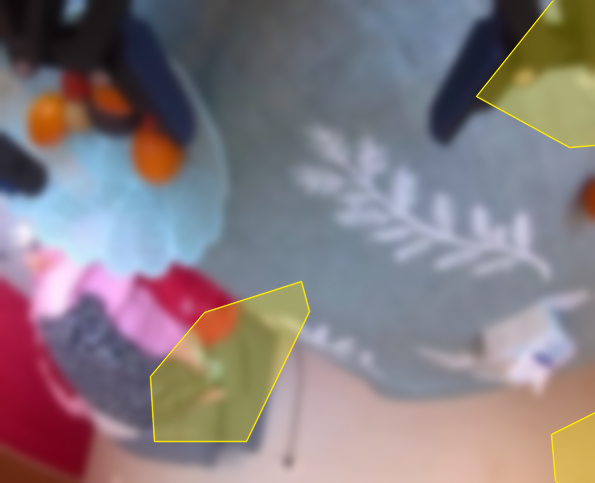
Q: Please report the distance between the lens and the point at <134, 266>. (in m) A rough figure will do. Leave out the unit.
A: 0.24
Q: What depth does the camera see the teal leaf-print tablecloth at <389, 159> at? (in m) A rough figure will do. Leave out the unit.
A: 0.19
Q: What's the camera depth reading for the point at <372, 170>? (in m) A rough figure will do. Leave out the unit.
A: 0.20
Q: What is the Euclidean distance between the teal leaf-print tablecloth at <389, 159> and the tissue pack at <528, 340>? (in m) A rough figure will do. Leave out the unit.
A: 0.26
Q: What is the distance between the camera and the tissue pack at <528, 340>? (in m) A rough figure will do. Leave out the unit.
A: 0.26
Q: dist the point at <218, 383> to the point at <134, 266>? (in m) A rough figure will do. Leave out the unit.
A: 1.31
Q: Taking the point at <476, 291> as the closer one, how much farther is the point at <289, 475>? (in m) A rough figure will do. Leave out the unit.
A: 0.85
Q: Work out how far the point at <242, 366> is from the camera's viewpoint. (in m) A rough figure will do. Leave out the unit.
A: 1.43
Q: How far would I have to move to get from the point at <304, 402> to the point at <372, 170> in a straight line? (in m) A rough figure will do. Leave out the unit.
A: 1.41
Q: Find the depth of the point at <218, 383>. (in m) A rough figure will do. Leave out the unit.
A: 1.34
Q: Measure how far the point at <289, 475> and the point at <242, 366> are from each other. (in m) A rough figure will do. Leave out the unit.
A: 0.59
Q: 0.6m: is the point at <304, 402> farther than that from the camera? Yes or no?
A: yes
